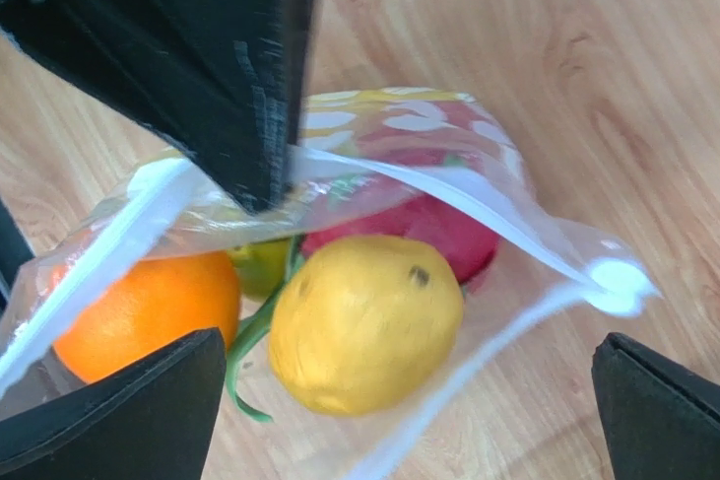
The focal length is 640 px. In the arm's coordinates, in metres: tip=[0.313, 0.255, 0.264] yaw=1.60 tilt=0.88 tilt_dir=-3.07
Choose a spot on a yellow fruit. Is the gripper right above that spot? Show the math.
Yellow fruit: at (366, 321)
Spot straight below the gripper: (418, 320)
Offset right in the picture ≈ -0.018 m
Offset up in the picture ≈ 0.001 m
Picture right, in the arm's axes = (cos(yaw), sin(yaw)) = (cos(1.60), sin(1.60)) = (-0.029, 1.000)
Picture up, in the arm's axes = (-sin(yaw), cos(yaw)) = (-1.000, -0.029)
Move = offset right × picture right + offset up × picture up = -0.018 × (-0.029, 1.000) + 0.001 × (-1.000, -0.029) = (0.000, -0.018) m
Goal = tip + move = (0.313, 0.255) + (0.000, -0.018) = (0.313, 0.237) m
Length of the move = √(0.000² + (-0.018)²) = 0.018 m
Lined up (within 0.02 m)? 0.018 < 0.02, so yes
